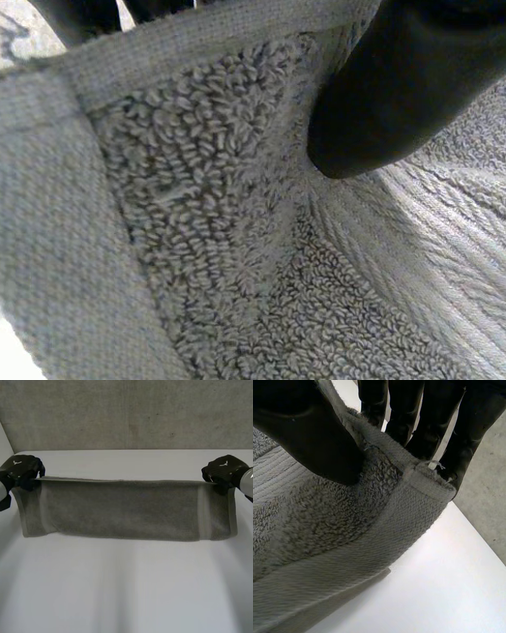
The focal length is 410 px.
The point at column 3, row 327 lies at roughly 46 centimeters from the camera.
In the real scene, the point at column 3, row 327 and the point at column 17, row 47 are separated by 31 centimeters, point to point.
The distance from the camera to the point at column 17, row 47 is 46 centimeters.
